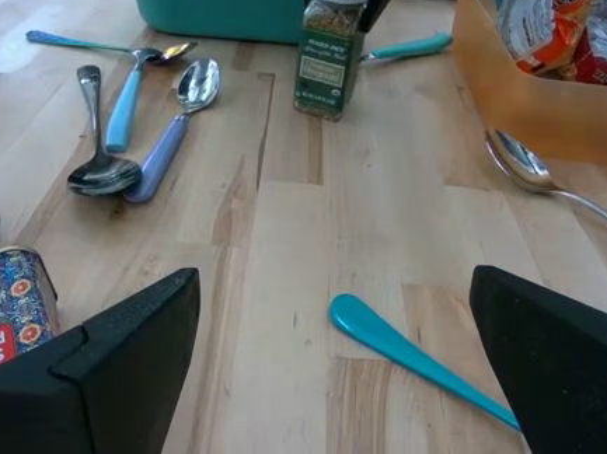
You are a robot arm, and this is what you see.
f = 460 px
aligned with the dark-lidded green jar within 0.03 m?

no

aligned with the blue-handled utensil at (199, 83) within 0.05 m?

no

If you want to line up with the blue handle at (140, 194), is it a left or a right move?

left

Distance the end effector must still advance to draw level with the dark-lidded green jar?

approx. 0.269 m

How much farther forward along the gripper's axis is the blue-handled utensil at (199, 83) than the fingertips?

approx. 0.289 m

